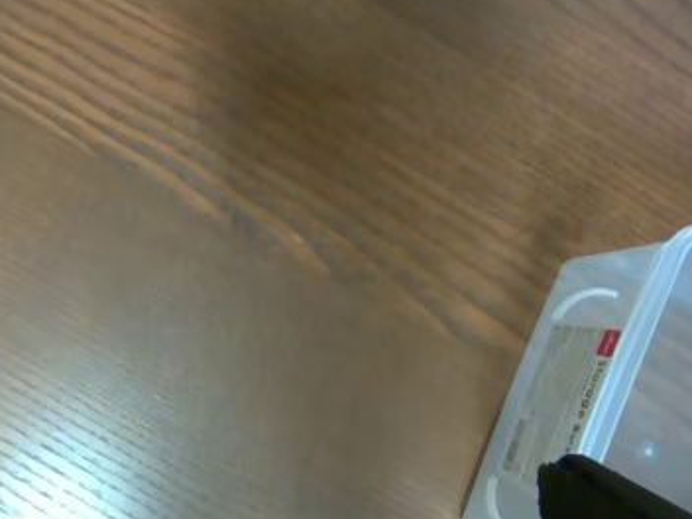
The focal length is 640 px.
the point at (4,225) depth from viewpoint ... 30.4 cm.
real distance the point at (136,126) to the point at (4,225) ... 8.5 cm.
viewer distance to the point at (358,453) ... 34.3 cm.
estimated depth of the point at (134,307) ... 31.8 cm.
